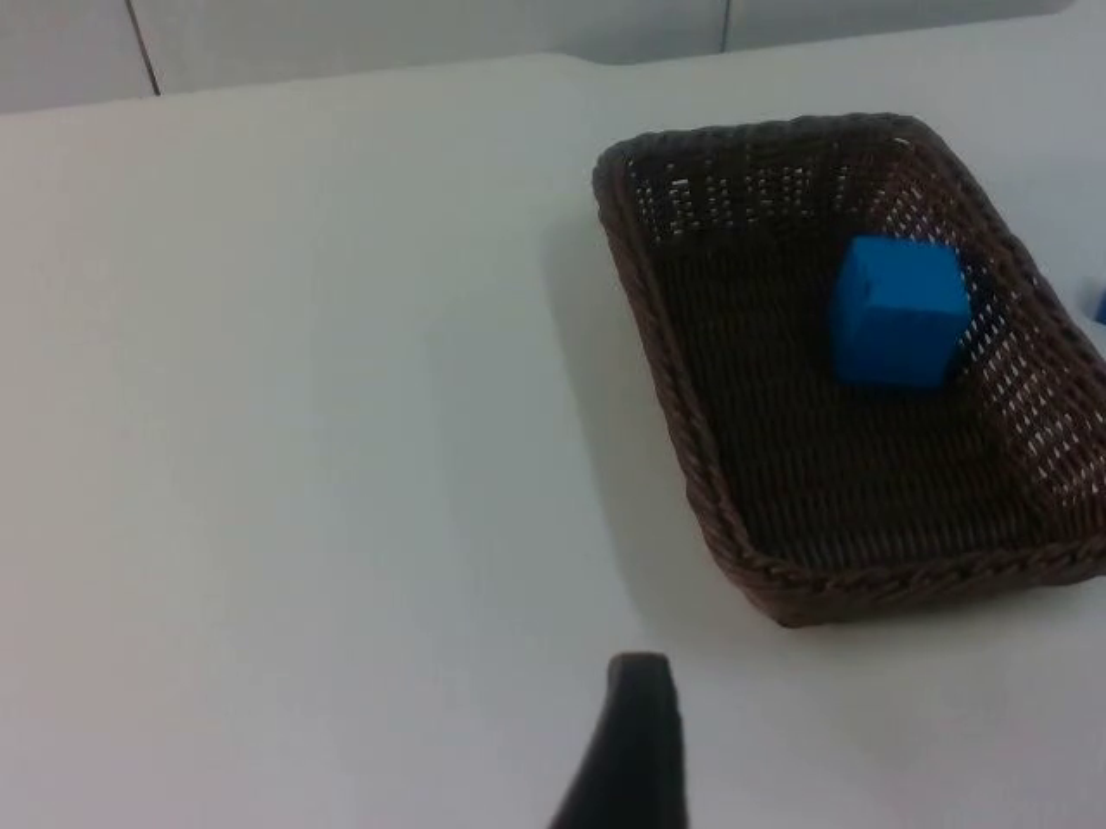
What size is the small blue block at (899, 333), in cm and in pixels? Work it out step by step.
True size ≈ 7.0 cm
Edges: (896, 386), (905, 241)
Apparent size = √((905 − 896)² + (386 − 241)²) = 145 px
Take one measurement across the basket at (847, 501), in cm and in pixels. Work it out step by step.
True size ≈ 19.1 cm
Edges: (657, 391), (1072, 324)
Apparent size = √((1072 − 657)² + (391 − 324)²) = 420 px
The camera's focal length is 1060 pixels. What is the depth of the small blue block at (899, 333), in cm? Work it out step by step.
Distance = focal length × true size ÷ apparent size = 1060 × 7.0 ÷ 145 = 51.2 cm
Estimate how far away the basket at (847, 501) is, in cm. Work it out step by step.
Distance = focal length × true size ÷ apparent size = 1060 × 19.1 ÷ 420 = 48.2 cm
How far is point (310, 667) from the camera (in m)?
0.44
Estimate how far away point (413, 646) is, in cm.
44.3
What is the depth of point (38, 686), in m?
0.43
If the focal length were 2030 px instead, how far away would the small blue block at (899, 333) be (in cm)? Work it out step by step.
Distance = focal length × true size ÷ apparent size = 2030 × 7.0 ÷ 145 = 98.0 cm
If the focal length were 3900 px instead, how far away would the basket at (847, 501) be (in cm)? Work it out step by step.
Distance = focal length × true size ÷ apparent size = 3900 × 19.1 ÷ 420 = 177.4 cm
